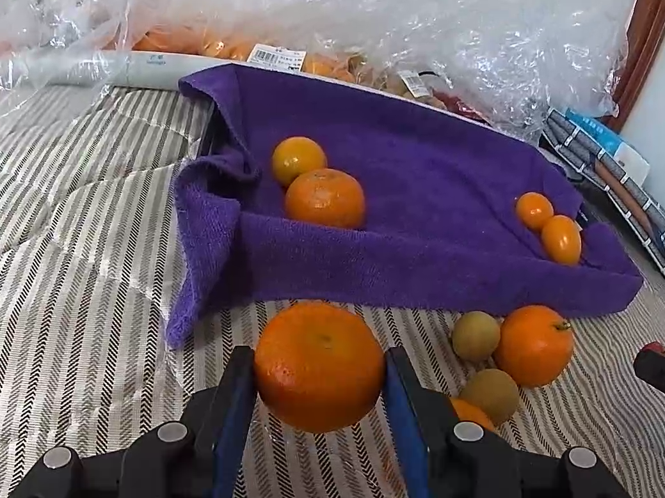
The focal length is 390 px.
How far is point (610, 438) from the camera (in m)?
0.16
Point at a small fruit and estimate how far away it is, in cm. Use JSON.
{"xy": [536, 337], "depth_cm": 16.2}
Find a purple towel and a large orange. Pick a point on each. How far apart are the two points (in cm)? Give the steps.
Purple towel: pixel (440, 207), depth ~ 27.5 cm
Large orange: pixel (319, 362), depth ~ 10.2 cm
Gap across the image ~ 10.9 cm
Depth gap = 27.5 - 10.2 = 17.3 cm
Total distance = sqrt(gap across the image**2 + depth gap**2) = sqrt(10.9**2 + 17.3**2) = 20.4 cm
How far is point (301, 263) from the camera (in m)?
0.17
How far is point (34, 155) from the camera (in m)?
0.21
